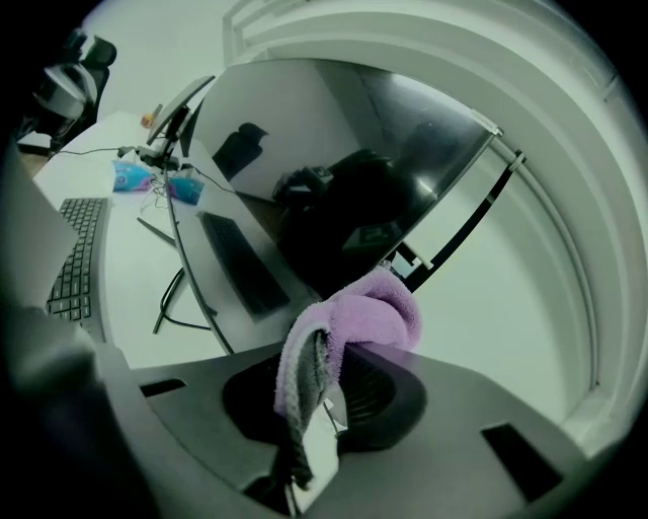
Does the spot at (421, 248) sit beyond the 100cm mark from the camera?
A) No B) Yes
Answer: A)
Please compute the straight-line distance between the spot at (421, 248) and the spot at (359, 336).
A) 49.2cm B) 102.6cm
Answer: A)
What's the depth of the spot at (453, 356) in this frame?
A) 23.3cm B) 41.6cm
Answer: B)
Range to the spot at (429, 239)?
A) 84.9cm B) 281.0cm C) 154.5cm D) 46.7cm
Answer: D)
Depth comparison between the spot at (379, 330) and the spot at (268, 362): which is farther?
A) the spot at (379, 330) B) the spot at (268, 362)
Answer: A)
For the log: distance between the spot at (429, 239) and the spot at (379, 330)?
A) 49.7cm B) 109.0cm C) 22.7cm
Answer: A)
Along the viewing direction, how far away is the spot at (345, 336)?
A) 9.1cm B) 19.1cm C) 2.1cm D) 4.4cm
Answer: A)
